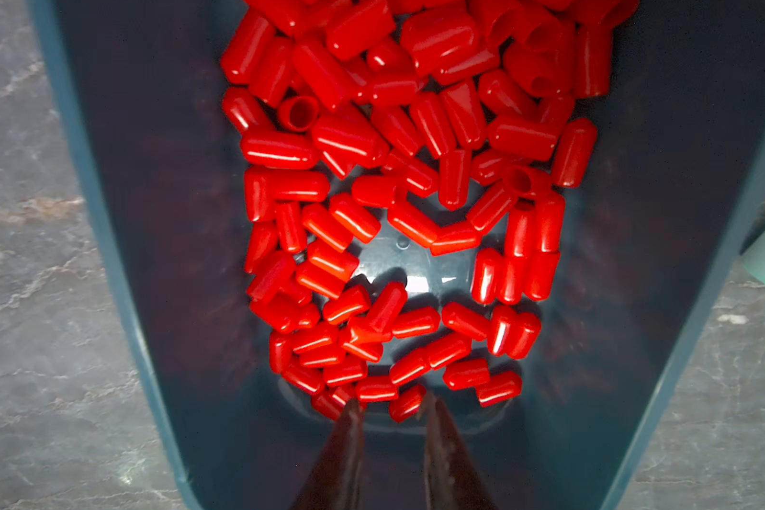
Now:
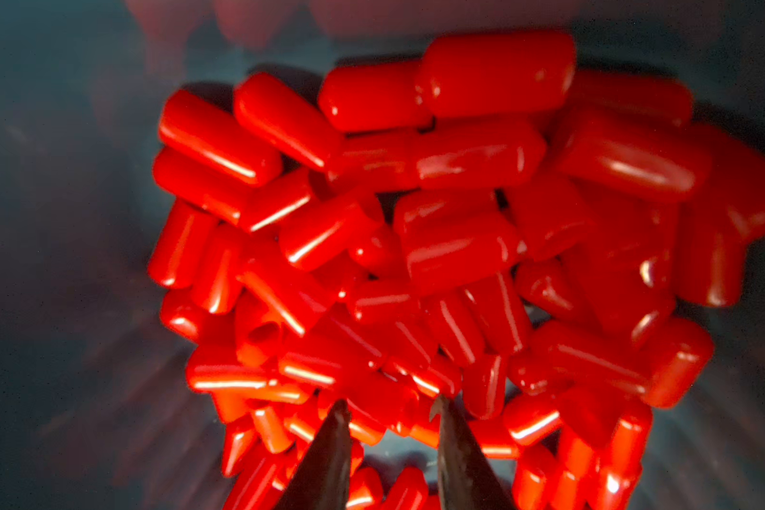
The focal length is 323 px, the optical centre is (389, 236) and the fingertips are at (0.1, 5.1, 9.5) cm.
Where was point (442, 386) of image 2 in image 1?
[424, 183]
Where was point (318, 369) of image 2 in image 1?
[341, 147]
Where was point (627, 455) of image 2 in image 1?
[549, 234]
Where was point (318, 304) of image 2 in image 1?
[345, 89]
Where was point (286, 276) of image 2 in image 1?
[326, 59]
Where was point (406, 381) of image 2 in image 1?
[400, 174]
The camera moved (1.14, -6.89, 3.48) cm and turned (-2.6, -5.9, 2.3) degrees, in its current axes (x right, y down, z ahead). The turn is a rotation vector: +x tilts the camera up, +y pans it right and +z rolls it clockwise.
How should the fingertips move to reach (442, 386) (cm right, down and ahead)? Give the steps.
Match in image 1: (424, 183)
Lens distortion: small
With the camera's turn undone = (424, 183) rotated by (2.6, 5.9, -2.3) degrees = (456, 165)
Shift in y = 165 - 386 = -221 px
Pixels from centre = 165 - 236 = -71 px
Depth = (focal length * move down - pixels from centre * move ahead) / shift = (323 * (-6.89) - (-71) * 3.48) / (-221) = (-2225.47 - (-247.08)) / (-221) = -1978.39 / (-221) = 9.0 cm
Right of the camera ≈ 1.5 cm
Down from the camera ≈ 3.9 cm
Offset = (right, down, depth) - fingertips = (1.5, 3.9, 9.0) - (0.1, 5.1, 9.5) = (1.4, -1.2, -0.5) cm
Would the fingertips close on that exact spot? maybe
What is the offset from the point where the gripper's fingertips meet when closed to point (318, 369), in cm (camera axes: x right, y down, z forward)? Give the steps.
Match in image 1: (341, 147)
Lens distortion: small
With the camera's turn undone = (341, 147) rotated by (2.6, 5.9, -2.3) degrees = (370, 133)
Shift in y = 133 - 369 = -236 px
Pixels from centre = 133 - 236 = -103 px
Depth = (focal length * move down - pixels from centre * move ahead) / shift = (323 * (-6.89) - (-103) * 3.48) / (-236) = (-2225.47 - (-358.44)) / (-236) = -1867.03 / (-236) = 7.9 cm
Right of the camera ≈ -1.8 cm
Down from the camera ≈ 3.0 cm
Offset = (right, down, depth) - fingertips = (-1.8, 3.0, 7.9) - (0.1, 5.1, 9.5) = (-1.9, -2.1, -1.6) cm
Would the fingertips close on that exact spot? no
